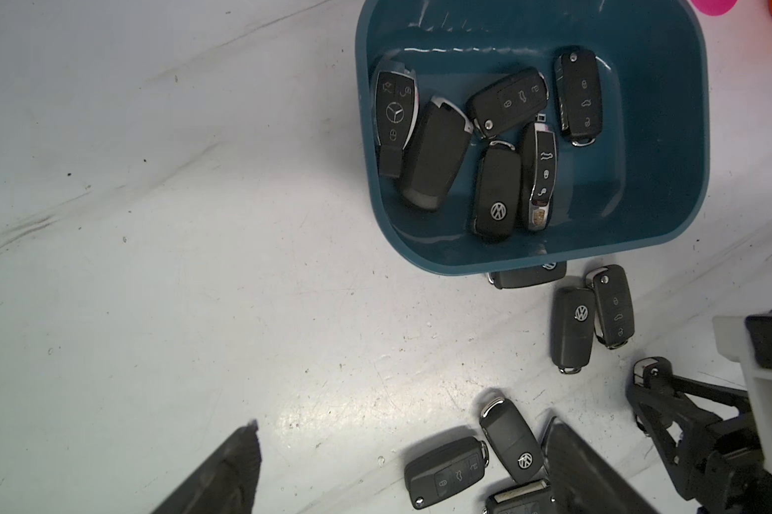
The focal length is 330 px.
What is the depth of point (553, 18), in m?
0.24
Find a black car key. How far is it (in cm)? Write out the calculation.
Location: (445, 471)
Endpoints: (407, 490), (487, 451)
Size in pixels = √((487 - 407)² + (490 - 451)²) = 89 px
Actual size ≈ 6.8 cm
Depth = focal length × actual size / size in pixels = 330 × 6.8 / 89 = 25.2 cm
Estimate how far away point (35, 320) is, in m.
0.20
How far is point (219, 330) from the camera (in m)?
0.22
